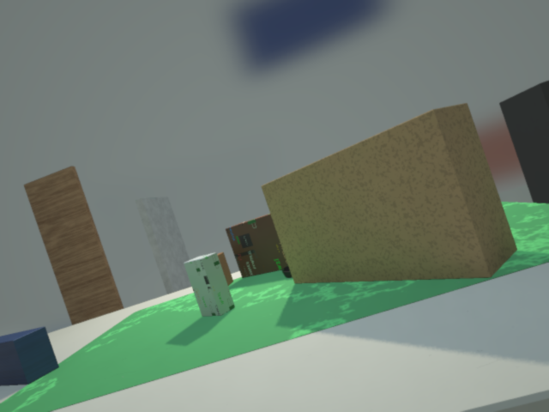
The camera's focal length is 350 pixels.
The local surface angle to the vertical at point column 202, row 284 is 0 degrees.
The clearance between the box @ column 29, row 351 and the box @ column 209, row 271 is 19.7 cm.
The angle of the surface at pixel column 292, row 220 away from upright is 0 degrees.
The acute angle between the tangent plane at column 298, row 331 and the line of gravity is 90 degrees.
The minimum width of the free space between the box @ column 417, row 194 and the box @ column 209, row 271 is 8.4 cm.
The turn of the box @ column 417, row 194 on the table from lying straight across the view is 52 degrees.
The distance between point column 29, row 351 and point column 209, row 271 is 24.6 cm.
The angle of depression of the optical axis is 0 degrees.
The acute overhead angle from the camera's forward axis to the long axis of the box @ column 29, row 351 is 60 degrees.
